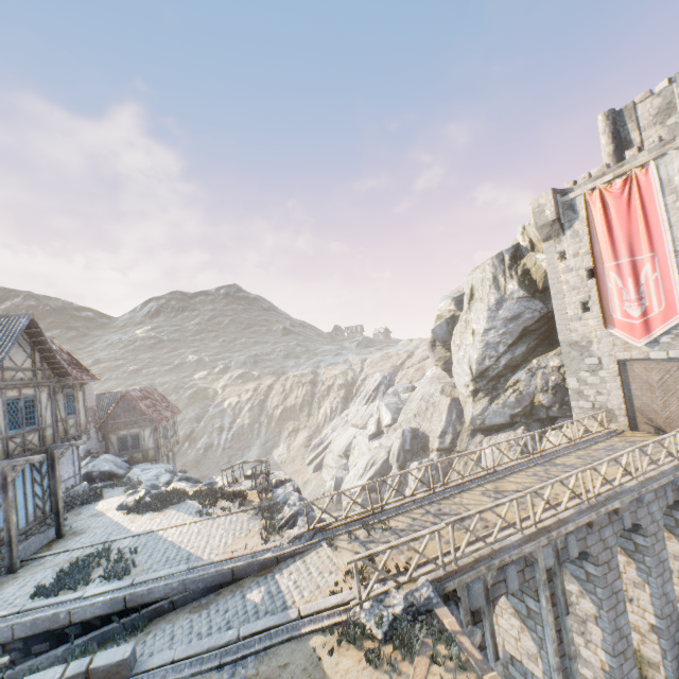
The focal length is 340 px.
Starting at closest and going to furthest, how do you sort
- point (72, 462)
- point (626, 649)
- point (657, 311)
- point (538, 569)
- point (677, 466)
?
point (538, 569) → point (626, 649) → point (677, 466) → point (657, 311) → point (72, 462)

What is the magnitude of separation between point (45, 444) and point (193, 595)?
1034 centimetres

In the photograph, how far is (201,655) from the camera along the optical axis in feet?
25.1

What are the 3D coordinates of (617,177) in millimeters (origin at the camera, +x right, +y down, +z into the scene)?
(14753, -8571, 17984)

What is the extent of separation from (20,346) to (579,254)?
95.1 ft

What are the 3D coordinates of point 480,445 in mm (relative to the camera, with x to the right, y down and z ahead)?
(11827, 8881, 28562)

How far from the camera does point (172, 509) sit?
1675 cm

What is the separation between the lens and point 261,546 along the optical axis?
11.8m

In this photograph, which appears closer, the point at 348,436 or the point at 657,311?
the point at 657,311

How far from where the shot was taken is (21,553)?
534 inches

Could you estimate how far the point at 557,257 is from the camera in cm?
2134

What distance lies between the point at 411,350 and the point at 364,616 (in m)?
70.7

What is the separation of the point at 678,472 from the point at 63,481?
1153 inches

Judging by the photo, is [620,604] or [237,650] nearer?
[237,650]

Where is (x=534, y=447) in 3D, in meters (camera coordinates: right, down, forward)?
(13.80, 7.63, 24.06)

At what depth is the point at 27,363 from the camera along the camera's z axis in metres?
14.9

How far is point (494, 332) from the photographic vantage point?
2634 centimetres

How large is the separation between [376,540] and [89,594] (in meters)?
9.00

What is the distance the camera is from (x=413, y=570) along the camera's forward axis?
8.84 meters

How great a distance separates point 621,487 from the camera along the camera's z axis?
489 inches

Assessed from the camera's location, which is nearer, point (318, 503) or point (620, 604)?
point (620, 604)

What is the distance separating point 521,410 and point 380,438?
17416 mm

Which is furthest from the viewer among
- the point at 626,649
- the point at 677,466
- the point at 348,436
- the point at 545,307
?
the point at 348,436
